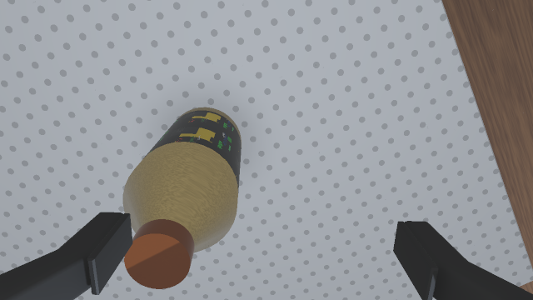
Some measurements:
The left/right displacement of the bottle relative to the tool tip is 0.044 m to the left.
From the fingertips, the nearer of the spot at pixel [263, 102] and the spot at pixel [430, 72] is the spot at pixel [263, 102].
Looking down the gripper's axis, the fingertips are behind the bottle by 0.062 m.
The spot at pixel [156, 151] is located 0.117 m from the end effector's fingertips.
